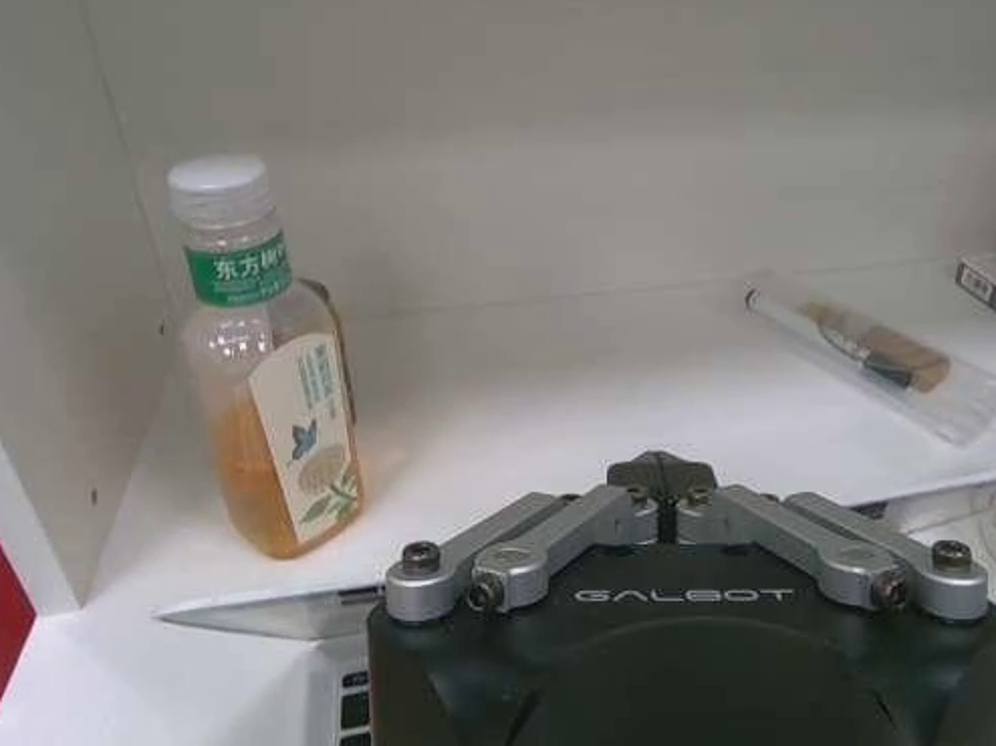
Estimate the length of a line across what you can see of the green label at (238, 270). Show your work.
Actual span ≈ 2.3 cm
Edge pixels: (235, 250), (245, 306)
Span in pixels = √((245 − 235)² + (306 − 250)²) = 57 px
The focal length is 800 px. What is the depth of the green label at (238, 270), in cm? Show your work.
Distance = focal length × actual span / span in pixels = 800 × 2.3 / 57 = 32.3 cm
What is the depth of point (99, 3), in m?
0.431
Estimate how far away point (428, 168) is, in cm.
52.3
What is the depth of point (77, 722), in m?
0.309
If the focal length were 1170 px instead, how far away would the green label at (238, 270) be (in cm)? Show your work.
Distance = focal length × actual span / span in pixels = 1170 × 2.3 / 57 = 47.2 cm
